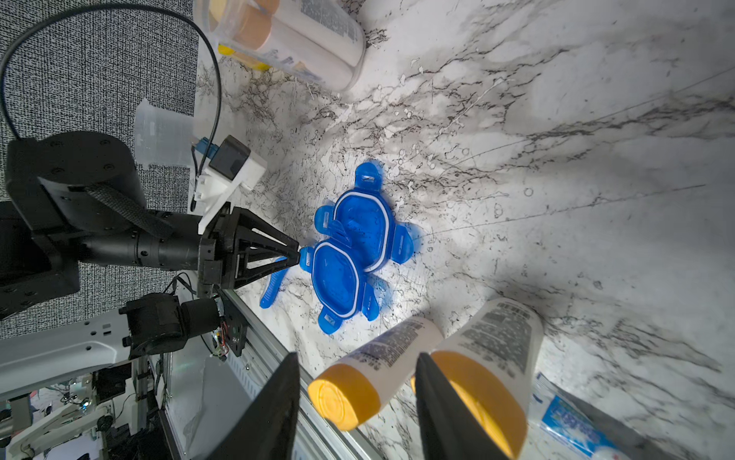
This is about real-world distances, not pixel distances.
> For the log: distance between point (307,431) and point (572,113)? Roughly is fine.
around 43cm
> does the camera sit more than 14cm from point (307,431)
yes
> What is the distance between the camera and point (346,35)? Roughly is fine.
around 25cm
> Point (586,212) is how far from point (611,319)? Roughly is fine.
around 6cm
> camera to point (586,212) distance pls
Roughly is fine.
around 16cm
